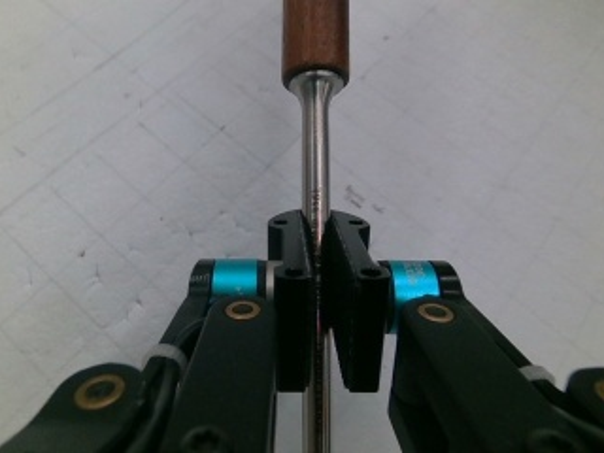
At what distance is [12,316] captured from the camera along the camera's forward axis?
0.390ft

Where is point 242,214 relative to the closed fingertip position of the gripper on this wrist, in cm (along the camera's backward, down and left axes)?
(-2.9, -1.2, 2.3)

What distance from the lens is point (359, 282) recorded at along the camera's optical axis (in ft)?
0.255

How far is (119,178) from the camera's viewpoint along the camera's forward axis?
0.141 meters

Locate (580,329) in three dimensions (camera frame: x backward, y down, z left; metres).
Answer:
(-0.146, 0.035, -0.095)

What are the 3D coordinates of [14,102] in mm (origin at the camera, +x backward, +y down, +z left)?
(-147, -47, 109)

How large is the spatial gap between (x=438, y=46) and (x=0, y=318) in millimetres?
202

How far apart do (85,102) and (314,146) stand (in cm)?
10.1

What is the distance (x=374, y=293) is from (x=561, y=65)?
18.1cm

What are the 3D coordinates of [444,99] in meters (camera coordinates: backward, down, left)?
(-0.178, -0.054, -0.060)

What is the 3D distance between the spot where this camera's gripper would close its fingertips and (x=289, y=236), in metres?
0.020

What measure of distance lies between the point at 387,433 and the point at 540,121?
0.469 ft

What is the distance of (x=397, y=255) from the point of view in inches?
5.76

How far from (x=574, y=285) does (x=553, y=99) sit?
0.282 feet

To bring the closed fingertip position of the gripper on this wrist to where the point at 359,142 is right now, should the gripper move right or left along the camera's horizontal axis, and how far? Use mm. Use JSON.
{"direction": "right", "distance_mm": 20}

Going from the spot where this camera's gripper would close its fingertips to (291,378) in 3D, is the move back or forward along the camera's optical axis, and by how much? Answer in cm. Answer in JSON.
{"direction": "back", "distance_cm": 3.0}

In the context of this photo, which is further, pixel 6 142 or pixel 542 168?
pixel 542 168

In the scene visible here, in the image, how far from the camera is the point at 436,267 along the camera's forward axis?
8.5 centimetres

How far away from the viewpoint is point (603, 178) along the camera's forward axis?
0.174 metres

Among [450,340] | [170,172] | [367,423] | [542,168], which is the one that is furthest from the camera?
[542,168]

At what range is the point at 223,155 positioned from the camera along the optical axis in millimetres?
151

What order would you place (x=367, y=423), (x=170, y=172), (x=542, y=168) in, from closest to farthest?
(x=367, y=423), (x=170, y=172), (x=542, y=168)

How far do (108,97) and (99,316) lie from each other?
0.085 m

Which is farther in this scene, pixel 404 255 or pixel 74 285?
pixel 404 255

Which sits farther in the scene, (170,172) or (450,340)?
(170,172)

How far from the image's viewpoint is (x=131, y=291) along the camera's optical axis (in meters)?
0.127

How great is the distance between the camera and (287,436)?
0.348 feet
